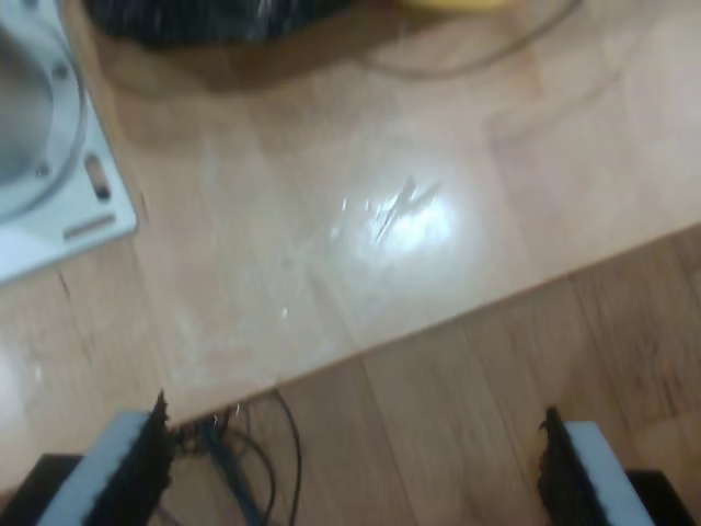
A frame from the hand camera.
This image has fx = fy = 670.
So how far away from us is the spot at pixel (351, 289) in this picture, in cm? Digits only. 40.3
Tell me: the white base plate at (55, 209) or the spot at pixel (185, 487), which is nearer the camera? white base plate at (55, 209)
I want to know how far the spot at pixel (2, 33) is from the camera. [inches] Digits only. 13.2
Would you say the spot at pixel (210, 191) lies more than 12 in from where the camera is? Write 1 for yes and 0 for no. 1
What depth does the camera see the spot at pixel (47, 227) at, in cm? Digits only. 38.6
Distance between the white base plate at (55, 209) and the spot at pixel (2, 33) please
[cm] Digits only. 9.9
